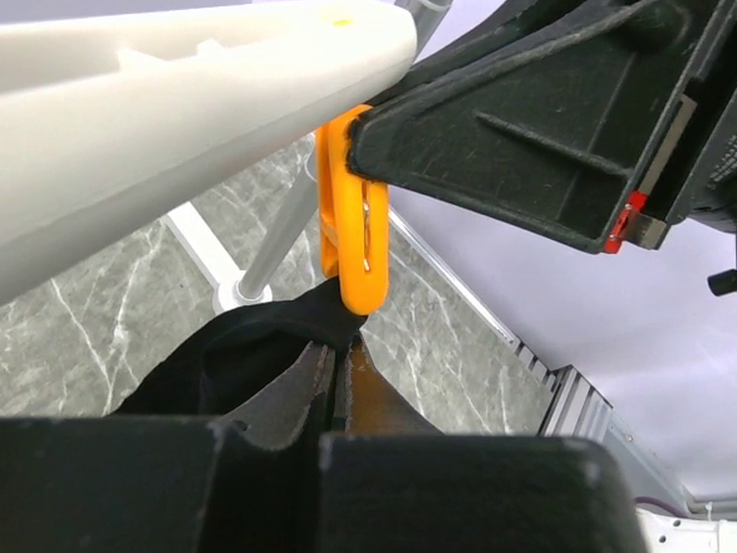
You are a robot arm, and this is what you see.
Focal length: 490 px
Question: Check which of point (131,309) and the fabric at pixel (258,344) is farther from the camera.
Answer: point (131,309)

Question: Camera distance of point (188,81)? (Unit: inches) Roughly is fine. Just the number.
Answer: 3

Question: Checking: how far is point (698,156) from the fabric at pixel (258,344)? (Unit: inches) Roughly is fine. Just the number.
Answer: 6

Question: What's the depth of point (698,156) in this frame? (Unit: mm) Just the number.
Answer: 140

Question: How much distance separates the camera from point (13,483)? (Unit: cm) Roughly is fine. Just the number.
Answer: 3

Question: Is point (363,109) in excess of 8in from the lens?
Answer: No

